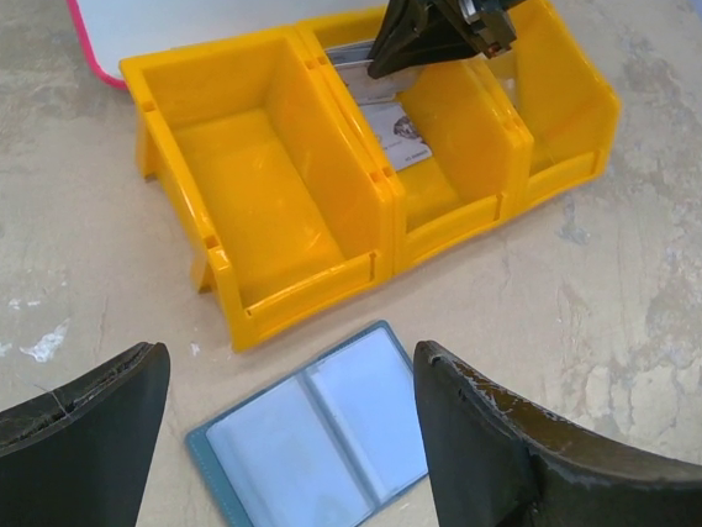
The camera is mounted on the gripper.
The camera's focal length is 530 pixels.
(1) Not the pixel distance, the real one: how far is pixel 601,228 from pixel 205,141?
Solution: ~0.359 meters
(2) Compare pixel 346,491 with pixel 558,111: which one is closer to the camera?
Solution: Pixel 346,491
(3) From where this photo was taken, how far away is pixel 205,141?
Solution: ~0.382 meters
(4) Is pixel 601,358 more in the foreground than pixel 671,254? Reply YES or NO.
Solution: YES
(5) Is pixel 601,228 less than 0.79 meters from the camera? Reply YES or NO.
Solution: YES
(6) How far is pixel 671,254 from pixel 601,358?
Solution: ~0.149 meters
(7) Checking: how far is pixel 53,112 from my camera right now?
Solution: ~0.352 meters
